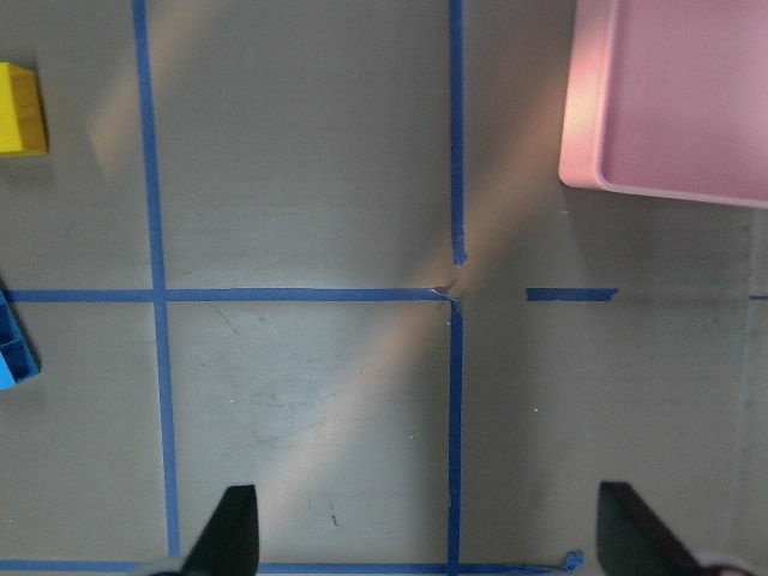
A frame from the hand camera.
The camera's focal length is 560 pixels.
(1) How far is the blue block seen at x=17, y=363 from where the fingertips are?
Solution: 42.2cm
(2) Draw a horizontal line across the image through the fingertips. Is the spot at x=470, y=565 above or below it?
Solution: below
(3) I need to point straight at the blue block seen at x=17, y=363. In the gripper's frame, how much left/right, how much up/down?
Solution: left: 31.0cm, down: 3.1cm
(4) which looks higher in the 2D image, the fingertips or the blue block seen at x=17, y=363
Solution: the blue block seen at x=17, y=363
